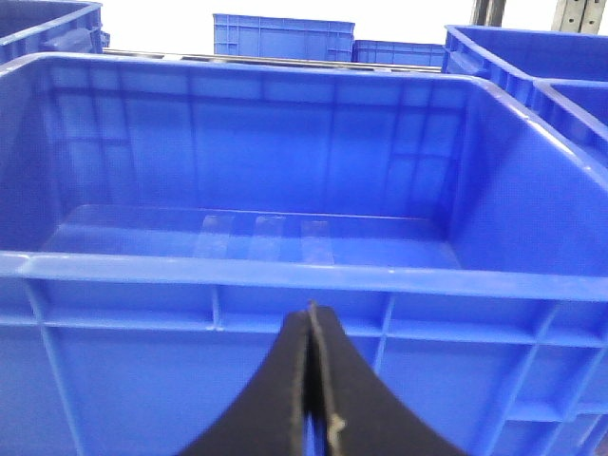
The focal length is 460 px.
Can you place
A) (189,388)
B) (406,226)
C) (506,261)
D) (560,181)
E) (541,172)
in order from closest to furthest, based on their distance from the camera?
(189,388) < (560,181) < (541,172) < (506,261) < (406,226)

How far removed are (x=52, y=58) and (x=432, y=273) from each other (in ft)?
1.323

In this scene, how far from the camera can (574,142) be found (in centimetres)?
35.3

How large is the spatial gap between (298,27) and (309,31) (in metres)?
0.028

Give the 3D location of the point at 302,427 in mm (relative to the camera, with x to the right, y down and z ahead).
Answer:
(-1, 31, 70)

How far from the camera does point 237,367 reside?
0.643 feet

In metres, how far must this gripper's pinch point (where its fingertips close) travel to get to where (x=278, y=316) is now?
0.063

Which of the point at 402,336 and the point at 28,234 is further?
the point at 28,234

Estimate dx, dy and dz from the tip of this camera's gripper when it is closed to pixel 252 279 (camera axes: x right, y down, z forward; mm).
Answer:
(-20, -11, 43)

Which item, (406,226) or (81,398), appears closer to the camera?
(81,398)

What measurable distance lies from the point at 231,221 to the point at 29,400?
292mm

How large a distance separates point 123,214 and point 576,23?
1.044 meters

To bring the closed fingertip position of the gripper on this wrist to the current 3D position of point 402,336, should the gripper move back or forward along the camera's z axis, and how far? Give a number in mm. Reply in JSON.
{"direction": "forward", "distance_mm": 65}

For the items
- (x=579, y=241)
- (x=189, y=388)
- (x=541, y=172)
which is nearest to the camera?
(x=189, y=388)

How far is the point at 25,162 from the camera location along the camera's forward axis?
1.305 ft

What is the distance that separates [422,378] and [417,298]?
4.8cm

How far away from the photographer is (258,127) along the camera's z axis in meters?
0.449

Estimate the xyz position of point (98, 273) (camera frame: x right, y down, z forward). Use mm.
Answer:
(-71, 19, 159)

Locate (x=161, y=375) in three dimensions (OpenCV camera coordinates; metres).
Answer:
(-0.062, 0.066, 0.198)

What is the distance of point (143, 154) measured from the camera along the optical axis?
464 millimetres

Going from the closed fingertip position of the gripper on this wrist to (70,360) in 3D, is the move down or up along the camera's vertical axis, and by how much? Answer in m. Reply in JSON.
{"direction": "down", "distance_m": 0.026}

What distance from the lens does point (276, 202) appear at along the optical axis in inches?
19.31

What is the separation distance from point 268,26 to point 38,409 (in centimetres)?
109.9

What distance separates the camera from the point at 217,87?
0.431 meters

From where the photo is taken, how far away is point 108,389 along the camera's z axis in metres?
0.201

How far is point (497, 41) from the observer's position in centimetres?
68.1

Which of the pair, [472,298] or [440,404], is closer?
[472,298]
